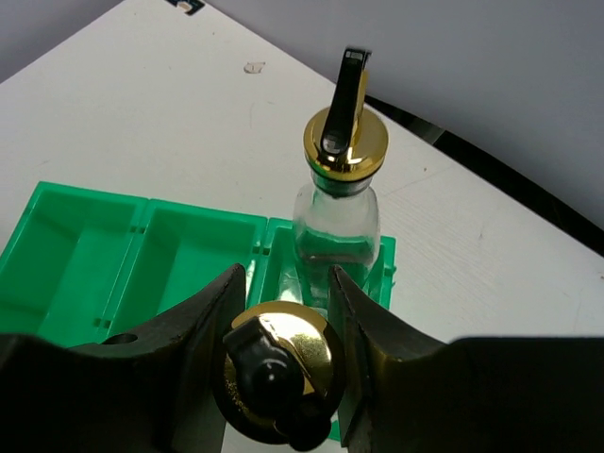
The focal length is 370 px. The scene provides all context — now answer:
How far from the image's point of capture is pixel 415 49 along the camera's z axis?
17.00 inches

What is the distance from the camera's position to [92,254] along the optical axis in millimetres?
423

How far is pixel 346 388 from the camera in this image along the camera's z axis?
83 millimetres

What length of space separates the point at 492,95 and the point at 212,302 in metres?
0.429

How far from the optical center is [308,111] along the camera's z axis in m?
0.496

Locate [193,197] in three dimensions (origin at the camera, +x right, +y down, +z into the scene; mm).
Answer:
(-132, -42, 452)

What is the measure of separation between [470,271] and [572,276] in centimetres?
11.1

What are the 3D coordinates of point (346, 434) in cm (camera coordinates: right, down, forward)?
(1.0, 4.8, 8.6)

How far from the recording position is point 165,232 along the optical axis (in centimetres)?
38.2

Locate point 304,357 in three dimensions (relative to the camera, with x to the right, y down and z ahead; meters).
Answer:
(0.001, 0.032, 0.095)

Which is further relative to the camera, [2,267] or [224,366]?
[2,267]

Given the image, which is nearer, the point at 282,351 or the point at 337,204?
the point at 282,351

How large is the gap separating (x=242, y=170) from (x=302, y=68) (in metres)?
0.184

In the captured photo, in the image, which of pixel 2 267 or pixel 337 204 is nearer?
pixel 337 204

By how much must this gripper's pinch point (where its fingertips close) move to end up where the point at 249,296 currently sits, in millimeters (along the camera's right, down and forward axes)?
(-40, 40, 174)

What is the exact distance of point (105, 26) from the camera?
1.881 ft

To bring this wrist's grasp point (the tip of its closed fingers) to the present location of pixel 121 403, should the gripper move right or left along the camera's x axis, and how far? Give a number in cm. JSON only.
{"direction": "left", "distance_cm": 1.9}

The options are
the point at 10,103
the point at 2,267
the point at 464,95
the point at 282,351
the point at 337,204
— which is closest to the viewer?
the point at 282,351

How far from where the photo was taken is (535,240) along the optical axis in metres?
0.417

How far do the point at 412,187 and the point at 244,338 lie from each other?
0.393m

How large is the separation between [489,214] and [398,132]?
0.497ft

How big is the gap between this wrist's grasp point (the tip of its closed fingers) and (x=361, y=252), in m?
0.082

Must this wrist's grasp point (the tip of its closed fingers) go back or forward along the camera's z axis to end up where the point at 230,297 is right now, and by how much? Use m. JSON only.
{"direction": "back", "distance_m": 0.037}

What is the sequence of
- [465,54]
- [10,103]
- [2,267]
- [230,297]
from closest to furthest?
[230,297]
[2,267]
[465,54]
[10,103]

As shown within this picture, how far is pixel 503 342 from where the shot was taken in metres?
0.033

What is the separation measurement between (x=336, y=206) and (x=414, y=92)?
366 mm

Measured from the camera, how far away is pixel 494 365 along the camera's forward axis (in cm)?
3.2
